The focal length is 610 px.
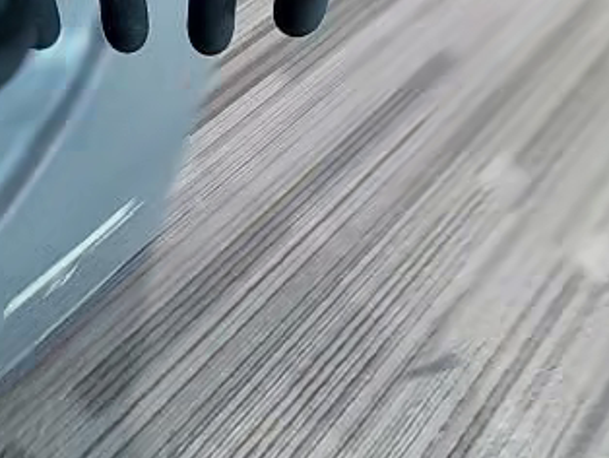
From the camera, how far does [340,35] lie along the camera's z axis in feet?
2.340

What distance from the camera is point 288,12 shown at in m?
0.180

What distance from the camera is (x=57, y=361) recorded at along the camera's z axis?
0.437 m

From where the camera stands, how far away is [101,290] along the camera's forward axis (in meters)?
0.479

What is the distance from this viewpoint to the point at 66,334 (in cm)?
45.1

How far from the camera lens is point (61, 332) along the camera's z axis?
17.69 inches

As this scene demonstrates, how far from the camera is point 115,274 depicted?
48.8 centimetres

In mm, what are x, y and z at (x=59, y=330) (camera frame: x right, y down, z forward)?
(-189, 80, 450)

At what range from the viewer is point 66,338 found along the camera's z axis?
44.9 centimetres

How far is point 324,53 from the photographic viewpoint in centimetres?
69.5
